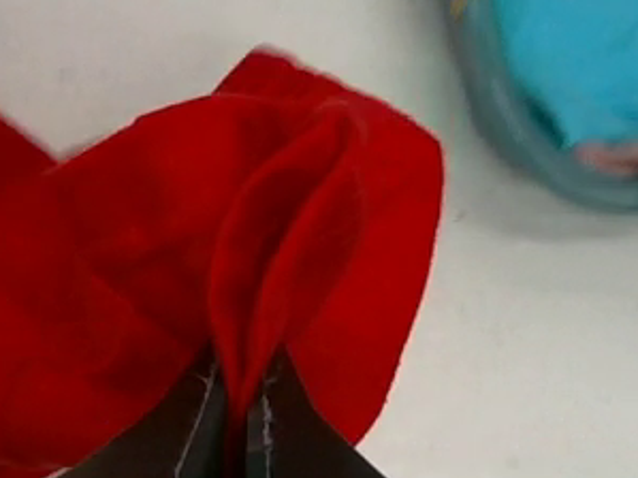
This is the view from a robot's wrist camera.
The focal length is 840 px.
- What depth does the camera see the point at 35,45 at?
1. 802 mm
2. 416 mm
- 2
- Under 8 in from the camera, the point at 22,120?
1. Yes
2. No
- 2
